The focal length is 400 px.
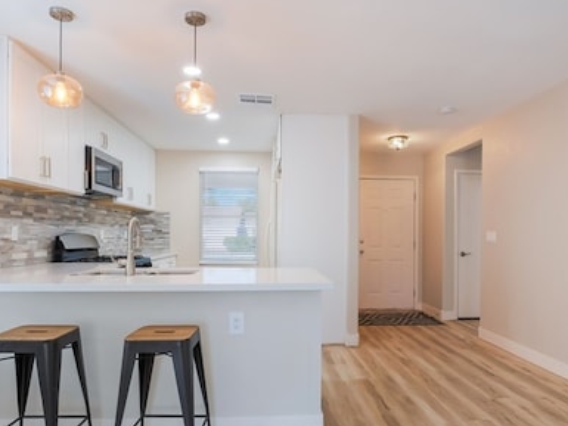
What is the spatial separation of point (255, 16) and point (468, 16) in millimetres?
1207

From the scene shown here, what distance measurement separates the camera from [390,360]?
354cm

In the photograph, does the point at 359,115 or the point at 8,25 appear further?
the point at 359,115

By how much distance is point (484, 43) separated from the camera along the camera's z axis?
8.59 feet

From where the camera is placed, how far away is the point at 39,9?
2337mm

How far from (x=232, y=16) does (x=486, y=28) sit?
151 centimetres

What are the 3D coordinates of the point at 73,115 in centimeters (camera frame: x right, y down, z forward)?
(-176, -80, 344)

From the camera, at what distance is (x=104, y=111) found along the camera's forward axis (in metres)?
4.11

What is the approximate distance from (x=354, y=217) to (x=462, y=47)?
189 cm

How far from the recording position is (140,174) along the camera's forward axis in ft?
17.1

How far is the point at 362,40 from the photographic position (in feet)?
8.56

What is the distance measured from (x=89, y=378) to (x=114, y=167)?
2.51 m

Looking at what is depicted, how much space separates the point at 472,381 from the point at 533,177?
6.23 feet

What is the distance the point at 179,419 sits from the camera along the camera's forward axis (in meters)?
2.22

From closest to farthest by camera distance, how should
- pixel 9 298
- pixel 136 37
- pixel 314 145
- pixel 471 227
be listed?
pixel 9 298 < pixel 136 37 < pixel 314 145 < pixel 471 227

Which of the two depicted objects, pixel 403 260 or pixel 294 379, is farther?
pixel 403 260

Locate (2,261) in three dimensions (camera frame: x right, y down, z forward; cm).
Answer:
(-202, 36, 288)

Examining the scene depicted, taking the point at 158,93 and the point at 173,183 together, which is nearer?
the point at 158,93

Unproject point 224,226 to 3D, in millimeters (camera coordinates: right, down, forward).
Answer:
(-872, 216, 5962)

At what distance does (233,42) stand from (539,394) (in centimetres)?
323

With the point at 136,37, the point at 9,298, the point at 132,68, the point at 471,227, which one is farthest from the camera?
the point at 471,227

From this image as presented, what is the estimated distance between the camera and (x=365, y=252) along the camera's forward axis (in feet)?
19.8

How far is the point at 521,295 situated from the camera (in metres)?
3.64
